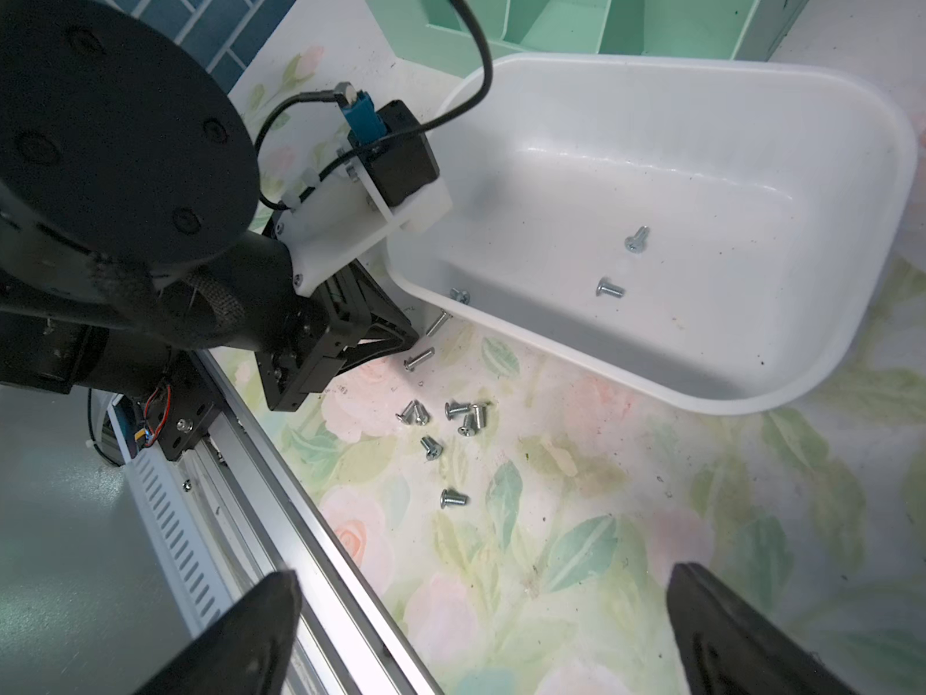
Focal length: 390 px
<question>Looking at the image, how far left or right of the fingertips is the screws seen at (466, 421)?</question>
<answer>0.2 in to the left.</answer>
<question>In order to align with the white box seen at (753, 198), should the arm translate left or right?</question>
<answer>Right.</answer>
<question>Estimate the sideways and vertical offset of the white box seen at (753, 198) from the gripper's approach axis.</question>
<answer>6.7 in to the right, 2.5 in up.</answer>
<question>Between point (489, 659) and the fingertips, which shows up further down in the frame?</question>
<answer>Point (489, 659).</answer>
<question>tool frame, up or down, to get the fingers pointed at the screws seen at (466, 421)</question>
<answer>Down.</answer>
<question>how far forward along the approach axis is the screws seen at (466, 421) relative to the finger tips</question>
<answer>6.2 in.</answer>
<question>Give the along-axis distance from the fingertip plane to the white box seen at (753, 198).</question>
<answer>7.6 in.</answer>
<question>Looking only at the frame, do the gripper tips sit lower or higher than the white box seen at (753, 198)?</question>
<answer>Lower.</answer>
